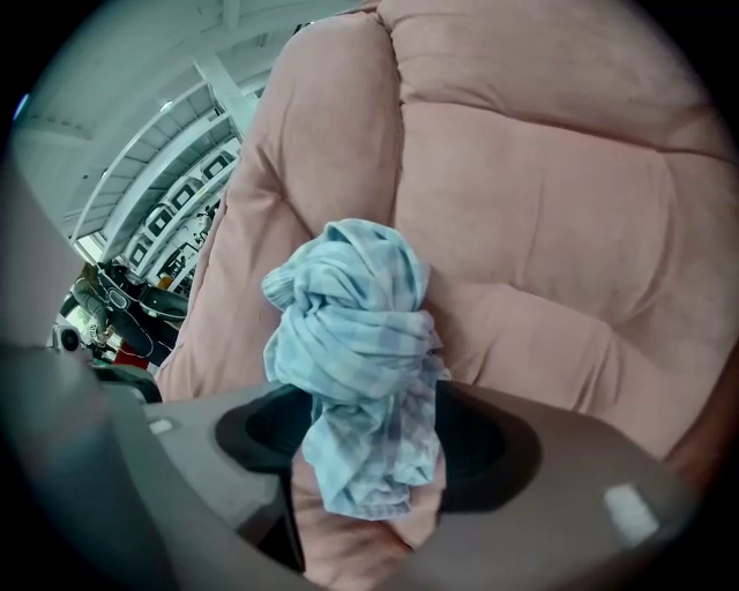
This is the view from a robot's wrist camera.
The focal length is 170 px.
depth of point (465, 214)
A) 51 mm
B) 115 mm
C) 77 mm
B
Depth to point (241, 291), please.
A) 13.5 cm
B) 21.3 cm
A
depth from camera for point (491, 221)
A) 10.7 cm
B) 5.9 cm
A
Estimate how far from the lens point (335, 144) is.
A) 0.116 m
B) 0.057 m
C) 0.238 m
A
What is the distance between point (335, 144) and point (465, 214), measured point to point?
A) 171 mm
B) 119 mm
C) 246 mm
B
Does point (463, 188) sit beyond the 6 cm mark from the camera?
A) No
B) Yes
B
